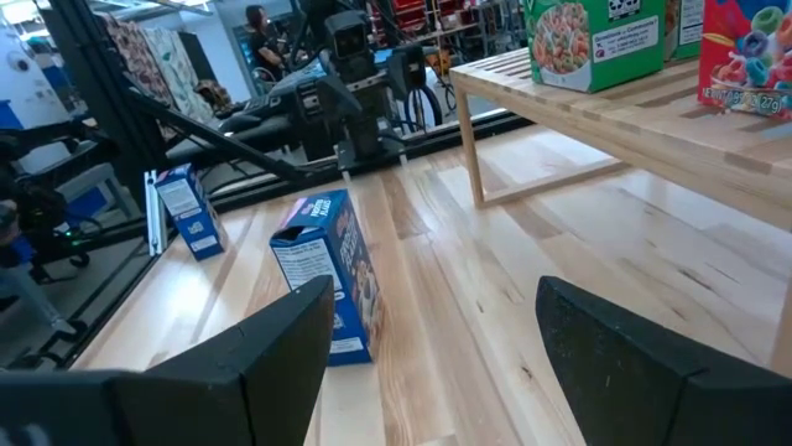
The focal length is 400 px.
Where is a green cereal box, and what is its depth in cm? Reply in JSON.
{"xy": [595, 42], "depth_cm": 20.4}
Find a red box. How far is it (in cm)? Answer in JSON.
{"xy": [746, 42], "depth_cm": 13.9}
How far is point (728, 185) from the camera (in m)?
0.126
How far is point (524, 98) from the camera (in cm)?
25.7
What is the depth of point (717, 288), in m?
0.303
